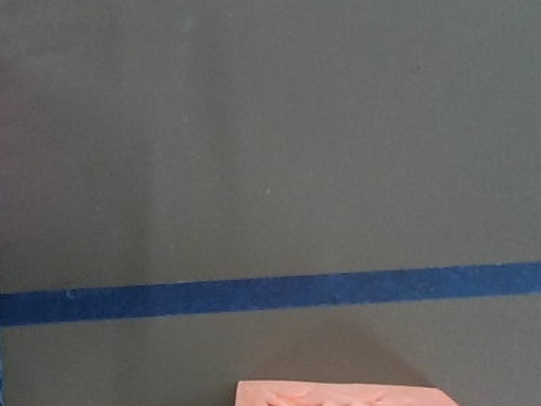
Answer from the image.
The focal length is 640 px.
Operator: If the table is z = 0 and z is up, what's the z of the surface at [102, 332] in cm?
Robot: 0.0 cm
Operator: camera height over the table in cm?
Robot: 19.4 cm
